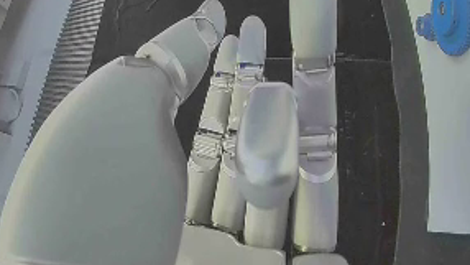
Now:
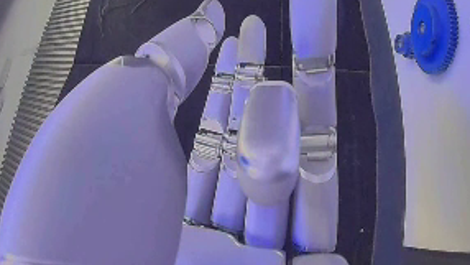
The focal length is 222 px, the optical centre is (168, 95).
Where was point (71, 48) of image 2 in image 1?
[88, 48]
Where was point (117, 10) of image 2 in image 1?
[133, 8]
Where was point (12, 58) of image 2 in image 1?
[30, 60]
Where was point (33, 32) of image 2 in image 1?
[50, 33]
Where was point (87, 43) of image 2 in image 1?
[104, 43]
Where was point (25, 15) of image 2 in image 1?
[41, 18]
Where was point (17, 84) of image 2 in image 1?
[35, 85]
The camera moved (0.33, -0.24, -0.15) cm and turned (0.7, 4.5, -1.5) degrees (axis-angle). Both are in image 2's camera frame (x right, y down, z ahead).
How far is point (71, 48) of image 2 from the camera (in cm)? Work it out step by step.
Match in image 1: (88, 48)
Lens distortion: too large to triangulate
Estimated depth ≈ 122.8 cm
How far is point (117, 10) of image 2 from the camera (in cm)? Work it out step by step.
Match in image 1: (133, 8)
Lens distortion: too large to triangulate
Estimated depth ≈ 116.5 cm
